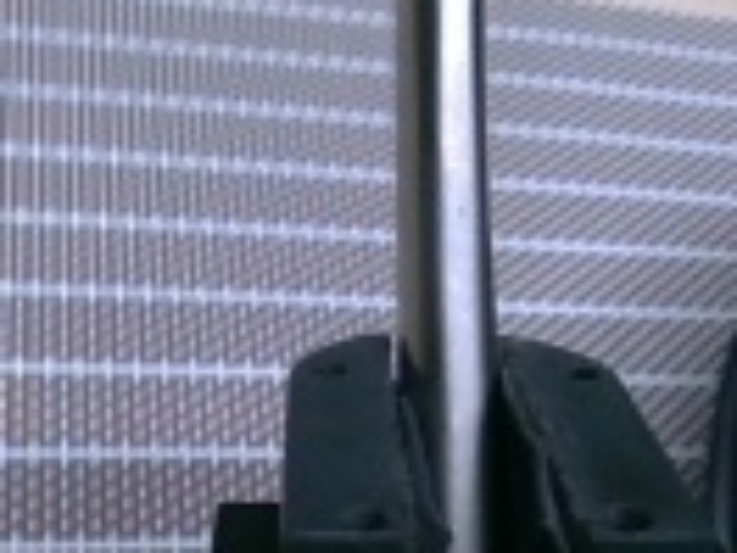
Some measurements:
Tell me how far into the scene the spot at pixel (639, 293) sits, measured from the camera.
192 mm
Tell me how far into the scene the spot at pixel (281, 198) sits, measured from the camera.
185 mm
Tell me how far into the scene the spot at pixel (544, 69) sits, measured from the camera.
222 mm
Tell me how far into the scene the spot at pixel (304, 103) sits, measured from the camera.
200 mm
Tell me how far into the scene the spot at pixel (242, 365) sits, measured from the camera.
163 mm
